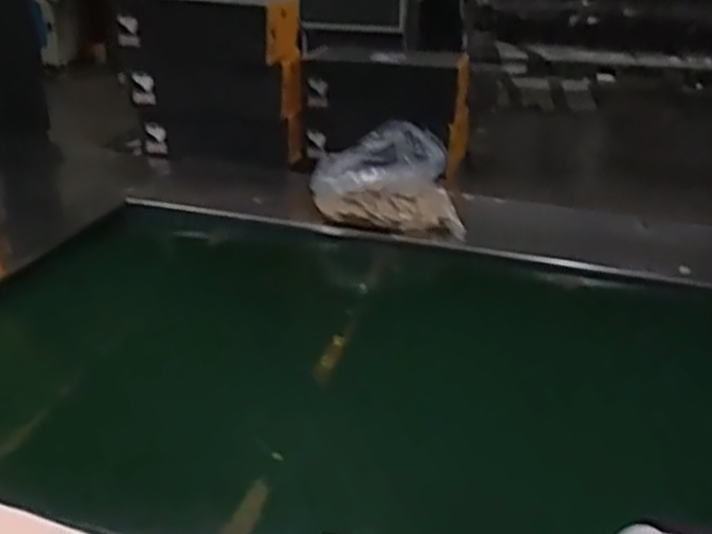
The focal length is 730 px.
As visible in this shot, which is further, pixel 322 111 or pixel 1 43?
pixel 1 43

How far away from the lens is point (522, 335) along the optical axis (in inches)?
50.56

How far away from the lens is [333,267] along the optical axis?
1.41 meters

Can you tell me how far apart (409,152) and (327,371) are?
598 mm

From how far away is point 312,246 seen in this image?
1.43 metres

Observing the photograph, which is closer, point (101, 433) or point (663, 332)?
point (101, 433)

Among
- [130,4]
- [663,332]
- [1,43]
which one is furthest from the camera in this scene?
[1,43]

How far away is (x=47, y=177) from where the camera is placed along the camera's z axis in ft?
7.60

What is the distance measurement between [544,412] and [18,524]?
2.753 feet

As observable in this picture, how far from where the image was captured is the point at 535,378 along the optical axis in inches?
49.14

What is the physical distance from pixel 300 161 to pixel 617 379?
88.6 centimetres

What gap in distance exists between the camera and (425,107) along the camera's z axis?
1.60 meters

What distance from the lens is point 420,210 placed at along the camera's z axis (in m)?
1.38

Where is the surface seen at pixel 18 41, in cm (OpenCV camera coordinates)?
(-98.5, -65.8, 214.2)

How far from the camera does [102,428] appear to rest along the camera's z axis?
0.90 meters

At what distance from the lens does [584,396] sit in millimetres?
1226

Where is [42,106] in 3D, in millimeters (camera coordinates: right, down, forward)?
(-994, -509, 2324)

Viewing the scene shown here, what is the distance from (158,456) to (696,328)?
32.72 inches

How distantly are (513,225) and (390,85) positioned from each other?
41.6 cm

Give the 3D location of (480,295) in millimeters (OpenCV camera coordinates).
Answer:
(229, 52, 1347)

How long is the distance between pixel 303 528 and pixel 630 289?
27.98 inches

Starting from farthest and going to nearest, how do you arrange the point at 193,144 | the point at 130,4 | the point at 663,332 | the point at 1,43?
the point at 1,43, the point at 193,144, the point at 130,4, the point at 663,332

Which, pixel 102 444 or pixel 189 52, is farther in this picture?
pixel 189 52
